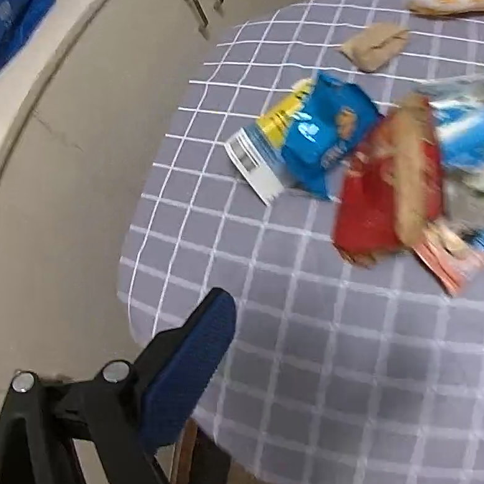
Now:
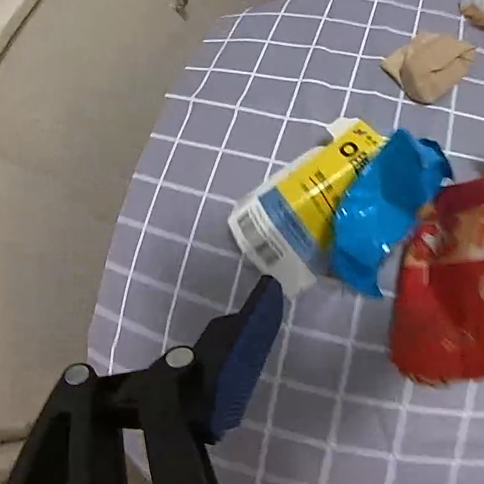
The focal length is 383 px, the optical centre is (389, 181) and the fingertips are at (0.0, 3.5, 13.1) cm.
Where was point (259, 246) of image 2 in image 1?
[242, 157]
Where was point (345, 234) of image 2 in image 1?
[292, 140]
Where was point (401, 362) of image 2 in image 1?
[339, 243]
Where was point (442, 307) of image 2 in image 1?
[365, 199]
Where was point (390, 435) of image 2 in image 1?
[332, 302]
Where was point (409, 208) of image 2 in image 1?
[331, 120]
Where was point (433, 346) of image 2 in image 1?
[359, 227]
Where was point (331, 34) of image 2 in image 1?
[306, 32]
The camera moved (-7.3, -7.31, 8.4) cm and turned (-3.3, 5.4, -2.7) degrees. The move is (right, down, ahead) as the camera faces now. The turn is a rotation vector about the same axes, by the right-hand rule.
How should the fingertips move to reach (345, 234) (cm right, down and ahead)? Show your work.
In image 1: (292, 140)
Lens distortion: small
Corrected for the turn = (292, 140) rotated by (3.3, -5.4, 2.7) degrees = (254, 110)
Parallax in y = 110 − 234 = -124 px
Pixels from centre = 110 − 181 = -71 px
Depth = (focal length × move down − pixels from centre × move ahead) / parallax = (383 × (-7.31) − (-71) × 8.4) / (-124) = (-2799.73 − (-596.4)) / (-124) = -2203.33 / (-124) = 17.8 cm
Right of the camera = (x − centre x) × depth / focal length = (345 − 389) × 17.8 / 383 = -2.0 cm
Down from the camera = (y − centre y) × depth / focal length = (234 − 181) × 17.8 / 383 = 2.5 cm
Offset = (right, down, depth) − fingertips = (-2.0, 2.5, 17.8) − (0.0, 3.5, 13.1) = (-2.0, -1.0, 4.7) cm
Between the fingers? no
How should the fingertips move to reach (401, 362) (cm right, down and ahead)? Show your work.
In image 1: (339, 243)
Lens distortion: too large to triangulate
Depth by eye ≈ 19.9 cm
Right of the camera ≈ 0.7 cm
Down from the camera ≈ 10.2 cm
Offset = (right, down, depth) − fingertips = (0.7, 10.2, 19.9) − (0.0, 3.5, 13.1) = (0.7, 6.7, 6.8) cm
Between the fingers? no
